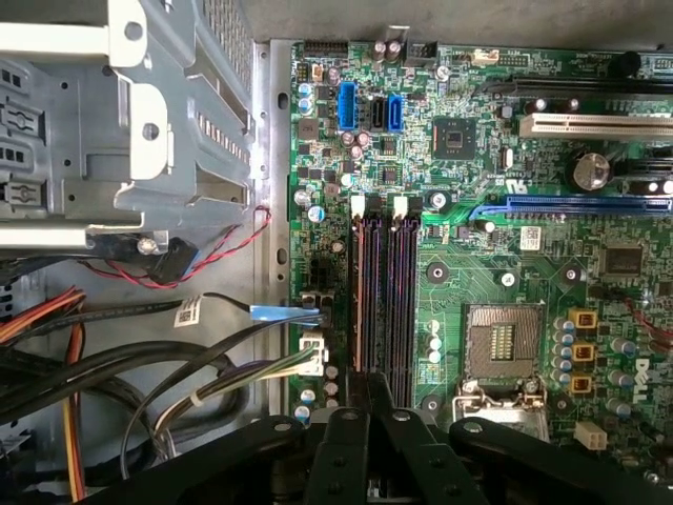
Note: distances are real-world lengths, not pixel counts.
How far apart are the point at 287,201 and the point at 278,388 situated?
106 millimetres

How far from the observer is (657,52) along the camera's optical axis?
0.221 meters

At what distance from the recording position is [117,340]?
231 millimetres

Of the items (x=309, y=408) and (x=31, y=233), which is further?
(x=309, y=408)

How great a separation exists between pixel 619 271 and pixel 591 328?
0.035 meters

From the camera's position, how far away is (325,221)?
221 mm

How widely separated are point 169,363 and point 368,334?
114 millimetres

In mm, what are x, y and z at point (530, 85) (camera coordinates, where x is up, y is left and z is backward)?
(87, -98, -209)

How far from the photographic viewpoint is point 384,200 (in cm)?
22.0

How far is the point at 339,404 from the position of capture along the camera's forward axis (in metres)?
0.218

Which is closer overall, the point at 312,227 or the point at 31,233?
the point at 31,233

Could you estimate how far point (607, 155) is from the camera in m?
0.225

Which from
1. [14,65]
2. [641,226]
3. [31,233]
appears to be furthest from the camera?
[641,226]

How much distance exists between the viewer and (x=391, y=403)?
129 millimetres

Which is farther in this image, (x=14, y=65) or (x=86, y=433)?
(x=86, y=433)

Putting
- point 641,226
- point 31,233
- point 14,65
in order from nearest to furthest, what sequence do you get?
point 31,233 < point 14,65 < point 641,226

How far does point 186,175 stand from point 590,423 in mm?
253

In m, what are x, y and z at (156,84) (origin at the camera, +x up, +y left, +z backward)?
(0.035, 0.037, -0.084)

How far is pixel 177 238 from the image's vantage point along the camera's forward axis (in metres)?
0.189

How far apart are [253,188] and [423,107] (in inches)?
3.92

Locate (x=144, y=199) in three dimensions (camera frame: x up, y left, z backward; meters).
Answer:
(0.012, 0.041, -0.087)

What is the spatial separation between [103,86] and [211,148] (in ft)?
0.447

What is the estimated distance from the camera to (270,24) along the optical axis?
203 mm
